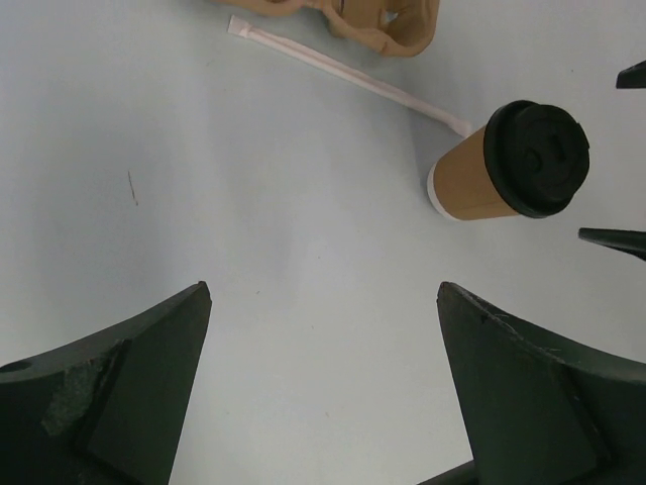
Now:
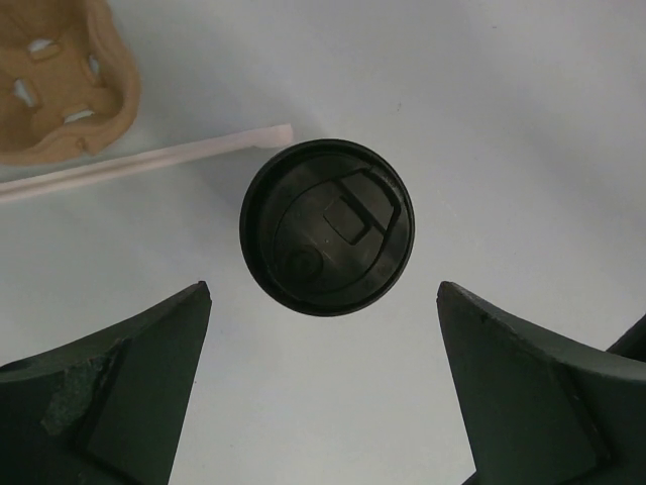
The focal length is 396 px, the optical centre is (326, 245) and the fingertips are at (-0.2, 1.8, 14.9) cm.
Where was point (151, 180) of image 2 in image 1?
[382, 106]
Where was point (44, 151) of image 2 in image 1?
[363, 34]
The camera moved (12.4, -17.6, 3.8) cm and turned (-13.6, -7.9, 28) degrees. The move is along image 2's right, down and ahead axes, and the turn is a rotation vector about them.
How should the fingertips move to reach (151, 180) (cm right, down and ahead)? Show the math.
Match in image 1: (382, 106)
Lens distortion: small
Without the rotation = (382, 106) rotated by (13.6, 7.9, -28) degrees = (340, -38)
Parallax in y = -38 - 180 = -218 px
Pixels from centre = -38 - 245 = -283 px
Depth = (focal length · move down - pixels from centre · move ahead) / parallax = (396 · (-17.6) - (-283) · 3.8) / (-218) = (-6969.6 - (-1075.4)) / (-218) = -5894.2 / (-218) = 27.0 cm
Right of the camera = (x - centre x) · depth / focal length = (151 - 326) · 27.0 / 396 = -11.9 cm
Down from the camera = (y - centre y) · depth / focal length = (180 - 245) · 27.0 / 396 = -4.4 cm
Offset = (right, down, depth) - fingertips = (-11.9, -4.4, 27.0) - (-0.2, 1.8, 14.9) = (-11.7, -6.2, 12.1) cm
Between the fingers? no
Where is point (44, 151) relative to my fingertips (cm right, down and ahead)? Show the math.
Match in image 1: (363, 34)
Lens distortion: small
Without the rotation = (363, 34) rotated by (13.6, 7.9, -28) degrees = (279, -110)
Parallax in y = -110 - 151 = -261 px
Pixels from centre = -110 - 245 = -355 px
Depth = (focal length · move down - pixels from centre · move ahead) / parallax = (396 · (-17.6) - (-355) · 3.8) / (-261) = (-6969.6 - (-1349)) / (-261) = -5620.6 / (-261) = 21.5 cm
Right of the camera ≈ -15.5 cm
Down from the camera ≈ -5.2 cm
Offset = (right, down, depth) - fingertips = (-15.5, -5.2, 21.5) - (-0.2, 1.8, 14.9) = (-15.3, -7.0, 6.6) cm
Between the fingers? no
